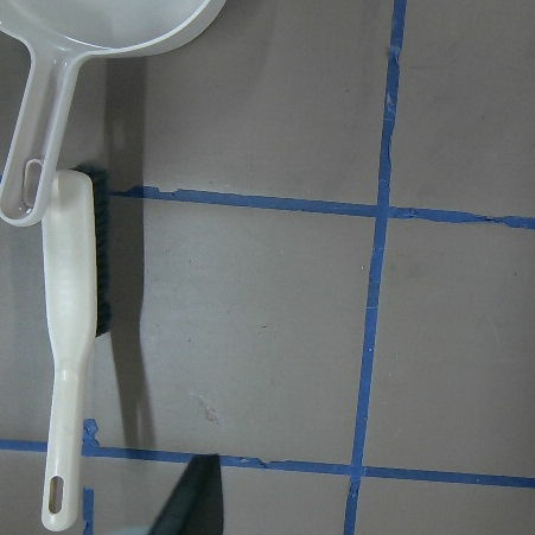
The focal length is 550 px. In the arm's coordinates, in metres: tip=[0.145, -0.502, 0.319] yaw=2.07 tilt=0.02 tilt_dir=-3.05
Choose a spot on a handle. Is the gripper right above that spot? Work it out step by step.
Handle: pixel (45, 110)
Where the gripper would land: (355, 297)
Gap right in the image ≈ -0.219 m
Gap up in the image ≈ 0.150 m
Image right, in the arm's axes = (cos(yaw), sin(yaw)) = (cos(2.07), sin(2.07)) = (-0.479, 0.878)
Image up, in the arm's axes = (-sin(yaw), cos(yaw)) = (-0.878, -0.479)
Move = gap right · image right + gap up · image up = -0.219 · (-0.479, 0.878) + 0.150 · (-0.878, -0.479) = (-0.027, -0.264) m
New position = tip + move = (0.145, -0.502) + (-0.027, -0.264) = (0.118, -0.766) m
Distance to move = √((-0.027)² + (-0.264)²) = 0.265 m
Lined up (within 0.02 m)? 0.265 ≥ 0.02, so no
